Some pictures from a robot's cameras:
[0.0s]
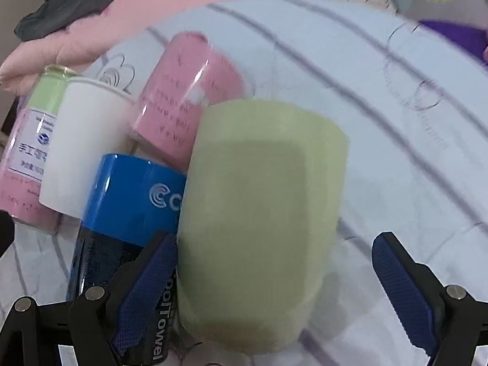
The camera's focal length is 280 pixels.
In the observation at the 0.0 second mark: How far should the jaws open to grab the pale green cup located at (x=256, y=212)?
About 7.1cm

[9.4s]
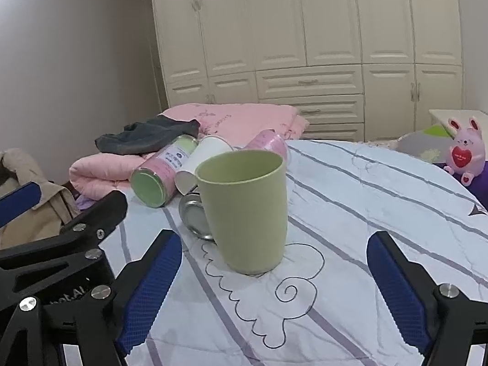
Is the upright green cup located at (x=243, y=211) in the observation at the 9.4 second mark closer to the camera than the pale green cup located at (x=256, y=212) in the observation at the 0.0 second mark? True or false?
False

